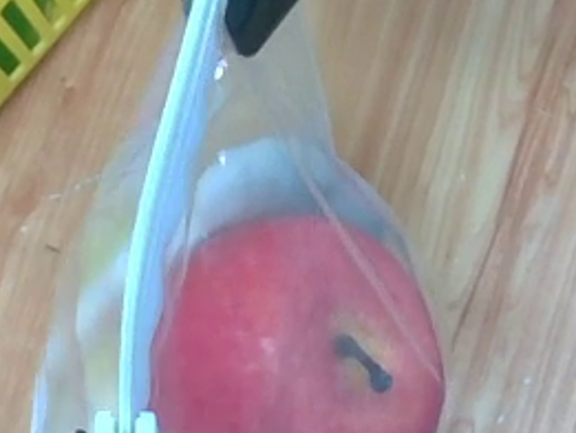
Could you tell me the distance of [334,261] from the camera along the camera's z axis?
0.22m

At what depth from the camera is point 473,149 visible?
401 millimetres

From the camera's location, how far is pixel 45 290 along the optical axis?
0.40 metres

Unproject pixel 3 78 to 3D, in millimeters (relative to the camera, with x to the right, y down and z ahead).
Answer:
(-123, -60, 408)

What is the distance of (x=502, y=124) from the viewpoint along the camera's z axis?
403 mm

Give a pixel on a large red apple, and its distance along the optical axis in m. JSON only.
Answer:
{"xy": [290, 363], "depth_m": 0.207}

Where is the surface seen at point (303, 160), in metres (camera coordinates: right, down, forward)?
(0.003, -0.013, 0.229)

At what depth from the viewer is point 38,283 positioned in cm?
40.5

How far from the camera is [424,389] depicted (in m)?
0.23

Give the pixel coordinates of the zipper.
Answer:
(173, 164)

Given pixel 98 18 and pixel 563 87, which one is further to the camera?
pixel 98 18

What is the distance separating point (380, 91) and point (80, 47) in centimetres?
13.6

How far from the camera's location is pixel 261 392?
8.01 inches

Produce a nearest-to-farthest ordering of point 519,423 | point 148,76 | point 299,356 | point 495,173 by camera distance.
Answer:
1. point 299,356
2. point 519,423
3. point 495,173
4. point 148,76

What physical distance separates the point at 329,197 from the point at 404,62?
20.0 centimetres

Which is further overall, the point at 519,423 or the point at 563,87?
the point at 563,87

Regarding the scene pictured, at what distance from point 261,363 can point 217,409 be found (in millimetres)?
14

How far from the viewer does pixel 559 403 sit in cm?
36.6
